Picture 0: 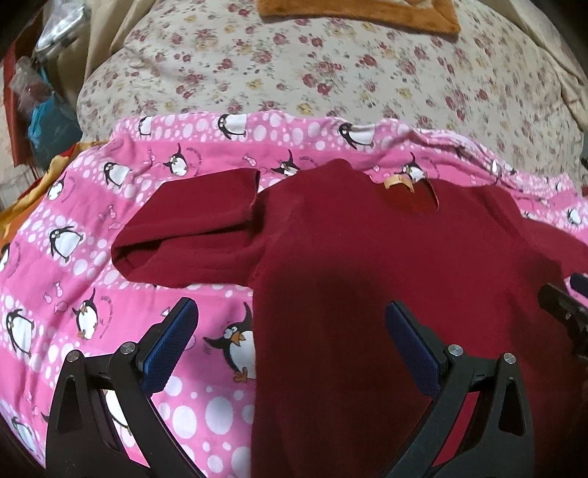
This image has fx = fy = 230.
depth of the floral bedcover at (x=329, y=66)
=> Depth: 28.4 centimetres.
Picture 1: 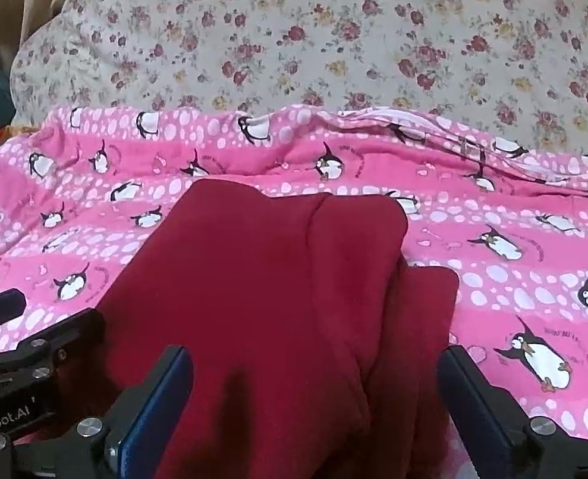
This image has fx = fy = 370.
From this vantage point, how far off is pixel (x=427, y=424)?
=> The camera is 15.4 centimetres from pixel (x=427, y=424).
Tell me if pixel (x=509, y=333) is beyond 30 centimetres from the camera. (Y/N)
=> N
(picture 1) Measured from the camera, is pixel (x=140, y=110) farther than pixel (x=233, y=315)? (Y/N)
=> Y
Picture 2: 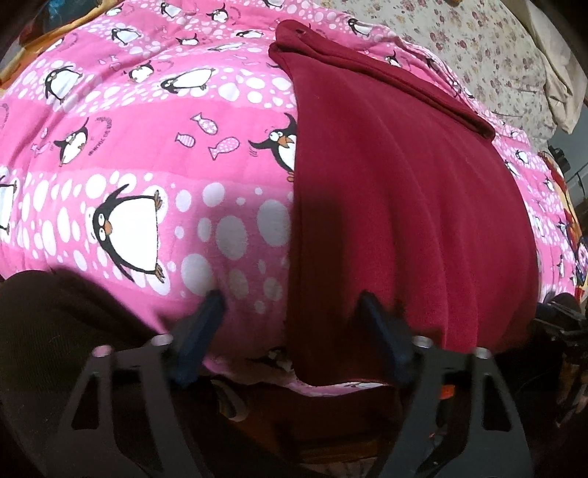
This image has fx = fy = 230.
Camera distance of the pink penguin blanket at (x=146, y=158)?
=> About 11.4 centimetres from the camera.
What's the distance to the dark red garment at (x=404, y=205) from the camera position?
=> Its depth is about 11.4 centimetres.
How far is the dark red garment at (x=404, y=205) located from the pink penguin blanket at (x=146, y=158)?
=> It comes to 15.6 centimetres.
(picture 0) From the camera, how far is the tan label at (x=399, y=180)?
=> It's roughly 28.6 centimetres from the lens.
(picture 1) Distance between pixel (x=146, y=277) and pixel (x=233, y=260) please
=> About 5.6 centimetres.
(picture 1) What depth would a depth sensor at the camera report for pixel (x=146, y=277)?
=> It's 21.1 centimetres away.
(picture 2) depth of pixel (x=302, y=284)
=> Approximately 11.1 centimetres.
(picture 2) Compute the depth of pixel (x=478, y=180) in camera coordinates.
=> I'd estimate 17.6 centimetres.
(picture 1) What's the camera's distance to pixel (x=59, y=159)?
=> Close to 53.1 centimetres.
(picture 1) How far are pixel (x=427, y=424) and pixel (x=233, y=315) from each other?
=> Estimated: 11.1 centimetres.
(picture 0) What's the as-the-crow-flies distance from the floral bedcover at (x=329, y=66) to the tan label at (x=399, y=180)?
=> Looks like 21.7 centimetres.
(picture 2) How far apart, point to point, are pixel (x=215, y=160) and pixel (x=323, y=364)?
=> It comes to 12.9 centimetres.
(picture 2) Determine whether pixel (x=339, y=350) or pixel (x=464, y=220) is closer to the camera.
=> Going with pixel (x=339, y=350).
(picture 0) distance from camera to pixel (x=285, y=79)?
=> Pixel (x=285, y=79) sits about 30.8 centimetres away.
